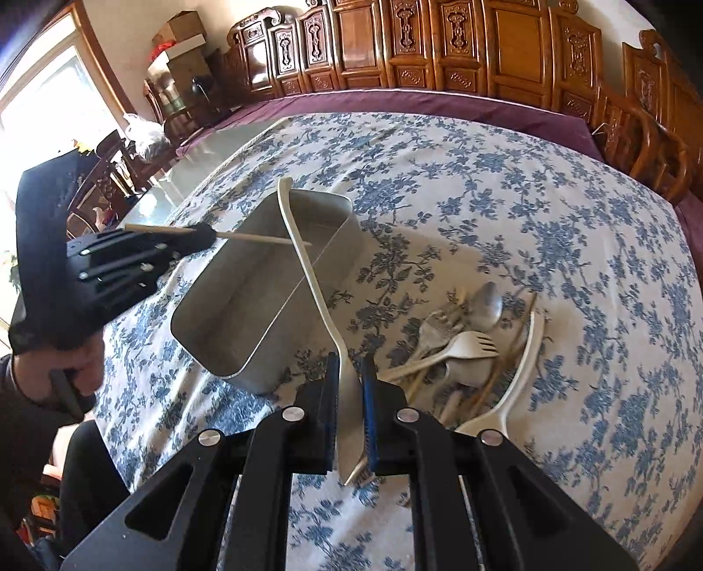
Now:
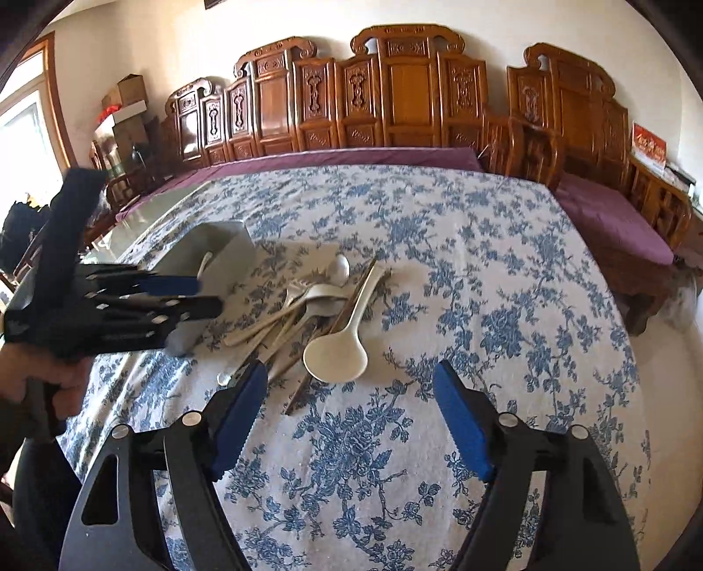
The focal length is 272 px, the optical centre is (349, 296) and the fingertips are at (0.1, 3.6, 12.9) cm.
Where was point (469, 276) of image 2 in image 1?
[618, 340]
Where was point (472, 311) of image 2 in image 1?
[614, 394]
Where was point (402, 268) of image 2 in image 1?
[556, 312]
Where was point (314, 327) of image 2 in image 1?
[451, 391]
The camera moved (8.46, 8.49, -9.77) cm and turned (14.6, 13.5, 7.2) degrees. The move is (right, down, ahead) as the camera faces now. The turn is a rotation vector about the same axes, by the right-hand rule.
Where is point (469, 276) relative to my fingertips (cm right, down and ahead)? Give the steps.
Same point in image 1: (618, 340)
Lens distortion: significant, but it mostly cancels in the depth
With the camera's turn undone = (618, 340) rotated by (-14.6, -13.5, -7.2) degrees = (530, 374)
Disparity in y = 374 - 276 = 98 px
Pixels from centre = 374 - 296 = 78 px
Depth = (focal length * move down - pixels from centre * move ahead) / disparity = (272 * 8.49 - 78 * (-9.77)) / 98 = (2309.28 - (-762.06)) / 98 = 3071.34 / 98 = 31.3 cm
Right of the camera ≈ 14.8 cm
Down from the camera ≈ -2.5 cm
Offset = (right, down, depth) - fingertips = (14.8, -2.5, 31.3) - (0.1, 3.6, 12.9) = (14.7, -6.1, 18.4) cm
Between the fingers? no
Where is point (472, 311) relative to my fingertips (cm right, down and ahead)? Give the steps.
Same point in image 1: (614, 394)
Lens distortion: too large to triangulate
Depth ≈ 27.0 cm
Right of the camera ≈ 13.1 cm
Down from the camera ≈ 1.6 cm
Offset = (right, down, depth) - fingertips = (13.1, 1.6, 27.0) - (0.1, 3.6, 12.9) = (13.0, -2.0, 14.1) cm
Between the fingers? no
